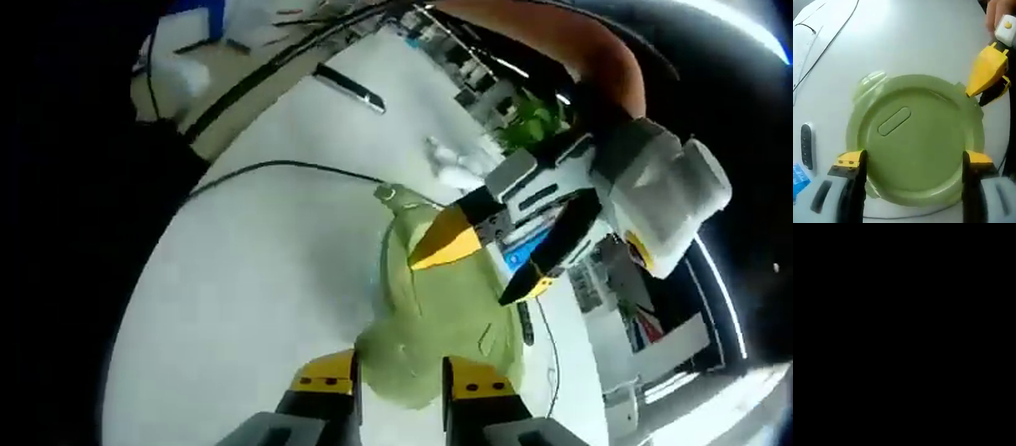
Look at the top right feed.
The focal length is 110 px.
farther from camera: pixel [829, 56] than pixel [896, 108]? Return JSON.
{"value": true}
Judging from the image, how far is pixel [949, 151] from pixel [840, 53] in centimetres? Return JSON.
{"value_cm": 29.6}
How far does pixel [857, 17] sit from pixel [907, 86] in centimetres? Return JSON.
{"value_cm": 30.7}
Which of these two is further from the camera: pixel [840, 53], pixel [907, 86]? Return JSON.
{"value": "pixel [840, 53]"}
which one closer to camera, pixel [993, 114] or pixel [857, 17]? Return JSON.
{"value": "pixel [993, 114]"}
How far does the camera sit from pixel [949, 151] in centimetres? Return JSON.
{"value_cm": 11.8}
